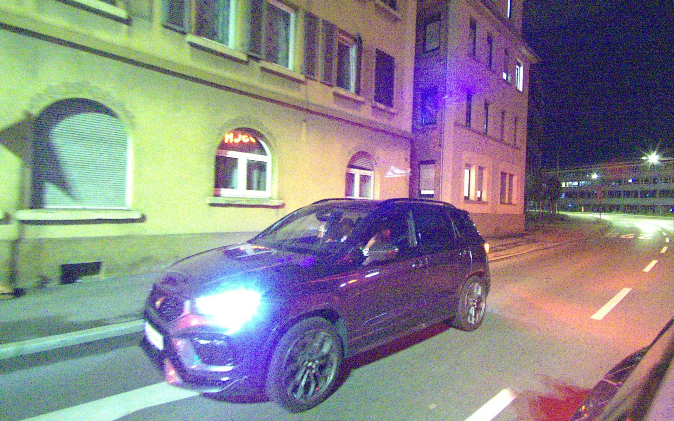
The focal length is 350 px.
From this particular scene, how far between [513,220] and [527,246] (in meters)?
6.87

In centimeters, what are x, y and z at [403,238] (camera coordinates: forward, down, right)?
(390, 35, 80)

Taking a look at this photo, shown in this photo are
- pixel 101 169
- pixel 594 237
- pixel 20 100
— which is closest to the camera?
pixel 20 100

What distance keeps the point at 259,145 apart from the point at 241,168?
3.05 ft

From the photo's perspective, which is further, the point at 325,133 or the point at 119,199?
the point at 325,133

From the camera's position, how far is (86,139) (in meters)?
6.02

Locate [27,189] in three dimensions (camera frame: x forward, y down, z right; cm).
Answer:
(535, -25, -468)

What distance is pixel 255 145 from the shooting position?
8708 millimetres

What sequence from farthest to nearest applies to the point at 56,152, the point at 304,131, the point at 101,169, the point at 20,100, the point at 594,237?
the point at 594,237
the point at 304,131
the point at 101,169
the point at 56,152
the point at 20,100

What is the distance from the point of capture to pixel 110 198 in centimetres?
630

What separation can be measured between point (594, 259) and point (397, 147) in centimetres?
684

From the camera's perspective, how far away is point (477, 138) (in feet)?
52.2

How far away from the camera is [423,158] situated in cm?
1550

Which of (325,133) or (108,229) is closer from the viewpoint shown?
(108,229)

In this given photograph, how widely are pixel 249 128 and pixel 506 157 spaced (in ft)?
49.3

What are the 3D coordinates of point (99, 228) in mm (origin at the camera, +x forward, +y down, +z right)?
(6023, 369, -4021)

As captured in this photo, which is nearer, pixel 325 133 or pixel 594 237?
pixel 325 133

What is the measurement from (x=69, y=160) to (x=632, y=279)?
37.1ft

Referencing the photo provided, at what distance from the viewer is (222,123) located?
750cm

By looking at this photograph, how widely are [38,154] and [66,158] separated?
0.37 m

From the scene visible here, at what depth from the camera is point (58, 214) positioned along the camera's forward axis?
5537 mm

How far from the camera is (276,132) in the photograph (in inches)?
334

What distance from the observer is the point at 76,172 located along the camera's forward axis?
19.5 ft
